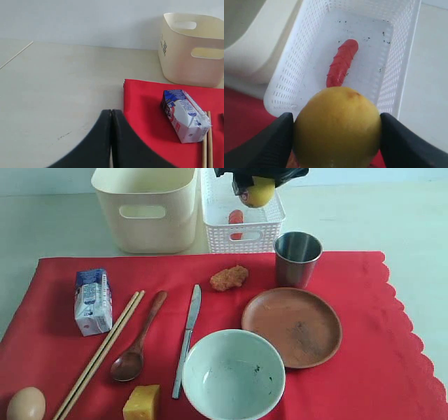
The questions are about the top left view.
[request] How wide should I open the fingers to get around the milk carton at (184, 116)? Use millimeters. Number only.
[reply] 61
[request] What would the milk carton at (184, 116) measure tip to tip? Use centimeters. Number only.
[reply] 11.0
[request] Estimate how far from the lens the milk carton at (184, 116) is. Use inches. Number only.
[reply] 12.3
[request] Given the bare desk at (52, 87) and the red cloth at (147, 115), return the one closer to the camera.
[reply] red cloth
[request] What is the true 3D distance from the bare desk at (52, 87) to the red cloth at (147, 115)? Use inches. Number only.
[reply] 9.8
